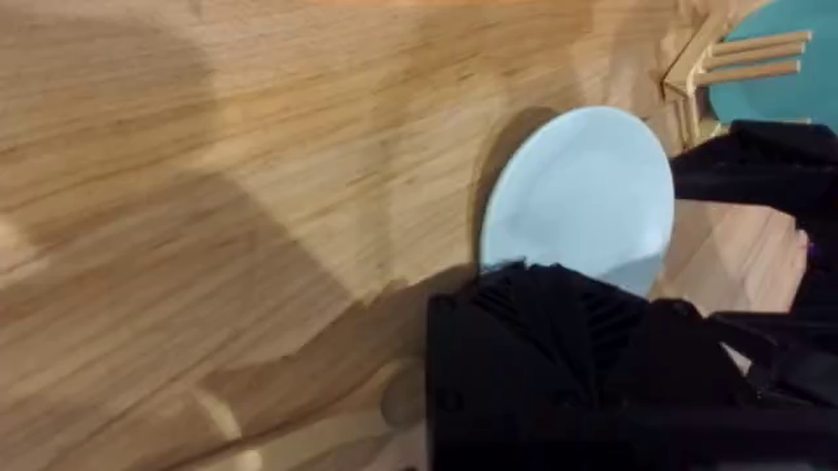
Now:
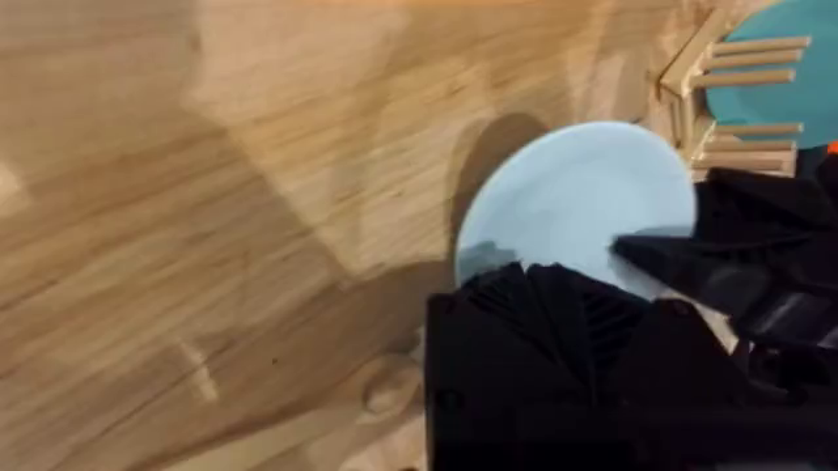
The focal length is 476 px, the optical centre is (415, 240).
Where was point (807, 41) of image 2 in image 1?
[808, 35]
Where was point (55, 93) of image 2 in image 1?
[45, 47]
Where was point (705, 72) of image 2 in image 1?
[707, 71]
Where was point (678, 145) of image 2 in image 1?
[685, 146]
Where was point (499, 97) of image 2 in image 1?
[509, 85]
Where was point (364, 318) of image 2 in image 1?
[380, 313]
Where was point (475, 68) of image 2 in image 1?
[483, 56]
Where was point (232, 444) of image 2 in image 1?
[240, 450]
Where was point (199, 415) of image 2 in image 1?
[203, 416]
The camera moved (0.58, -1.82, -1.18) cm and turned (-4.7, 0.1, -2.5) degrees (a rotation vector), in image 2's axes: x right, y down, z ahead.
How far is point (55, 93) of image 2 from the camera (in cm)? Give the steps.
Same point in image 1: (45, 47)
Lens distortion: small
With the camera's turn undone = (45, 47) rotated by (4.7, -0.1, 2.5) degrees = (39, -17)
Shift in y = -17 - 93 = -110 px
Pixels from centre = -17 - 240 = -257 px
Depth = (focal length · move down - pixels from centre · move ahead) / shift = (476 · (-1.82) - (-257) · (-1.18)) / (-110) = (-866.32 - 303.26) / (-110) = -1169.58 / (-110) = 10.6 cm
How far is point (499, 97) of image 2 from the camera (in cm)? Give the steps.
Same point in image 1: (509, 85)
Lens distortion: small
With the camera's turn undone = (509, 85) rotated by (4.7, -0.1, 2.5) degrees = (519, 45)
Shift in y = 45 - 97 = -52 px
Pixels from centre = 45 - 240 = -195 px
Depth = (focal length · move down - pixels from centre · move ahead) / shift = (476 · (-1.82) - (-195) · (-1.18)) / (-52) = (-866.32 - 230.1) / (-52) = -1096.42 / (-52) = 21.1 cm
